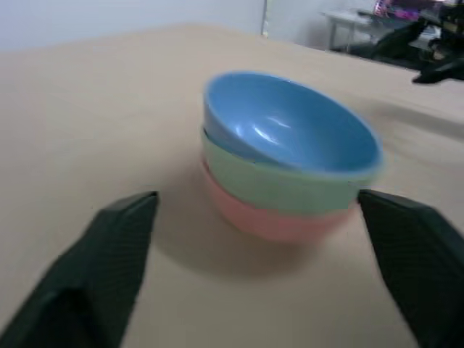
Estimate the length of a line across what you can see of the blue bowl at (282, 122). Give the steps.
True size ≈ 12.1 cm
Edge pixels: (205, 107), (379, 141)
Size in the image = √((379 - 205)² + (141 - 107)²) = 177 px
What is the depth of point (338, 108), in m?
0.235
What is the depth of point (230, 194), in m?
0.183
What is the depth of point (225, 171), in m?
0.176
